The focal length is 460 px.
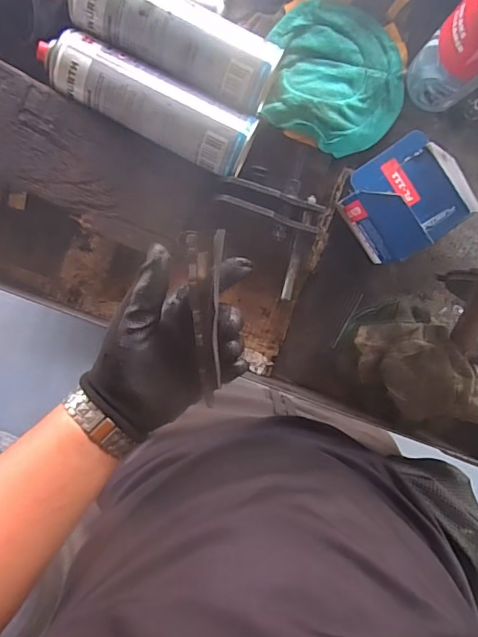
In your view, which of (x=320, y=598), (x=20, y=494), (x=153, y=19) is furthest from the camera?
(x=153, y=19)

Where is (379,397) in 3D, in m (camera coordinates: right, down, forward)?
(0.154, 0.087, 0.505)

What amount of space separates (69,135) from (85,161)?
0.027 meters

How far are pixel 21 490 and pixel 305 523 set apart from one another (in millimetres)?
198

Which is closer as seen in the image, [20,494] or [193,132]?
[20,494]

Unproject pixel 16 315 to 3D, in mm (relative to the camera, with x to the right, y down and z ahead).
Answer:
(-645, -10, 1332)

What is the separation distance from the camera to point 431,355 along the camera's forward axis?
46.1 cm

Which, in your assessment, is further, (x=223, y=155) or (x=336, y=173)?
(x=336, y=173)

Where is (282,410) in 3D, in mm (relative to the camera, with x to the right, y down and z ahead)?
(52, 108, 543)

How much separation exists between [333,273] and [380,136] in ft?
0.501

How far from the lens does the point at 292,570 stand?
0.251 m

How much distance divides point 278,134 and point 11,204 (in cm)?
29.0

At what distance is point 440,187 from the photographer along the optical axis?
1.393 feet

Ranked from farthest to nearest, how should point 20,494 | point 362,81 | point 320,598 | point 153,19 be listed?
1. point 362,81
2. point 153,19
3. point 20,494
4. point 320,598

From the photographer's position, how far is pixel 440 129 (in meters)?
0.503

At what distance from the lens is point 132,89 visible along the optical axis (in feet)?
1.391

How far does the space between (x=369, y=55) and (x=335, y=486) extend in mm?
424

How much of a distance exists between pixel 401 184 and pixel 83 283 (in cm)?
33.8

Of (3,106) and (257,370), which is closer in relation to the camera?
(3,106)

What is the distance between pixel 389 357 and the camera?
485mm

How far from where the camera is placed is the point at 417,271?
51.4 cm

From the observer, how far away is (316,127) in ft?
1.513

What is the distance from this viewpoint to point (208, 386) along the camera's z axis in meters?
0.368
